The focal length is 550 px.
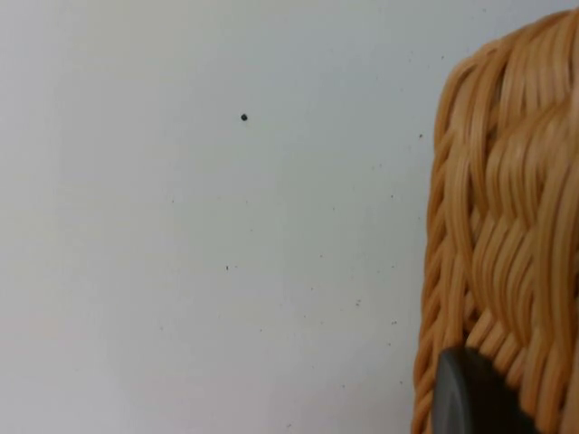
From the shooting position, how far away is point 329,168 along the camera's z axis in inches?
8.11

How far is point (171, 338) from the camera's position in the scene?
189 mm

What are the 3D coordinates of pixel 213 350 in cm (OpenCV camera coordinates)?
(-2.8, 4.3, 19.4)

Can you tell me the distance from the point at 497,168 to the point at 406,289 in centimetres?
11.3

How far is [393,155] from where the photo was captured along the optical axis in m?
0.217

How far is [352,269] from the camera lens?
212 millimetres

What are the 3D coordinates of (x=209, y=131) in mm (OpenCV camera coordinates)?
(-28, -32, 188)

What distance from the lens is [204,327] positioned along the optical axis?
7.58 inches

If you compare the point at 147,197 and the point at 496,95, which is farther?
the point at 147,197

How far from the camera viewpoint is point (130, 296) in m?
0.182

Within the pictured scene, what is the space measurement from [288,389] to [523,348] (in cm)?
11.1

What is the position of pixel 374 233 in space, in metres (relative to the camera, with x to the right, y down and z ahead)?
(0.032, 0.003, 0.215)

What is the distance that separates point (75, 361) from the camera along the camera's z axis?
17.5 cm

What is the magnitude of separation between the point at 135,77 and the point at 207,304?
0.079 metres

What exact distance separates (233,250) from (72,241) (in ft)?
0.171

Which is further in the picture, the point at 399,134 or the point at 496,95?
the point at 399,134

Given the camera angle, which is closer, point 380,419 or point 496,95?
point 496,95

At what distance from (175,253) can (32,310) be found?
4.6cm

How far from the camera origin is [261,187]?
0.196 metres

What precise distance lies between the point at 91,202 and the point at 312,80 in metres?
0.088

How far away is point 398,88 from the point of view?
216 mm
